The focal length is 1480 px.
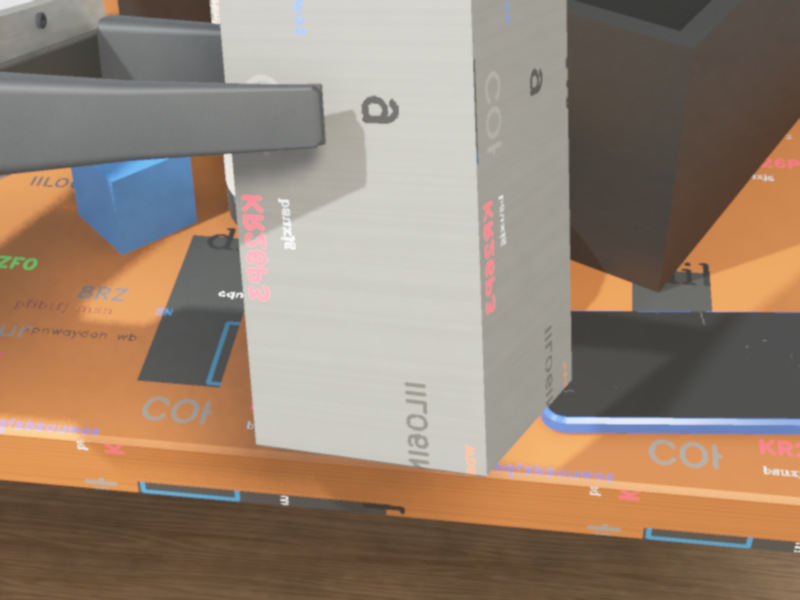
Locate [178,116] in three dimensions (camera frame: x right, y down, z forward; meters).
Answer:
(-0.054, -0.045, 0.363)

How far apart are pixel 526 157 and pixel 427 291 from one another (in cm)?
4.8

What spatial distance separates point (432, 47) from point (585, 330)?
271 millimetres

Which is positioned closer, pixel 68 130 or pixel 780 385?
pixel 68 130

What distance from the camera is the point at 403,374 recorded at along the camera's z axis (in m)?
0.389

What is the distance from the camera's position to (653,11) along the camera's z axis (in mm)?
790

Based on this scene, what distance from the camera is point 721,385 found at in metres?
0.583

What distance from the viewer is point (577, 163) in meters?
0.627

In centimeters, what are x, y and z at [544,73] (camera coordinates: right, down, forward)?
(3.9, -6.2, 40.3)

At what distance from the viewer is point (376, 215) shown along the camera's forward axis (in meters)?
0.378

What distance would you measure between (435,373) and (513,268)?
1.41 inches

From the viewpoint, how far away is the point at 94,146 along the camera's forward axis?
367mm

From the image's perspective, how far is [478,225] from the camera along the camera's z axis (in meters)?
0.367

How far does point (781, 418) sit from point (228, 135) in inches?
11.48

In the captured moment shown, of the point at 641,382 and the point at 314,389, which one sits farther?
the point at 641,382

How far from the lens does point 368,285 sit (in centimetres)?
38.5

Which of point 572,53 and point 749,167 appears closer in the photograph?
point 572,53
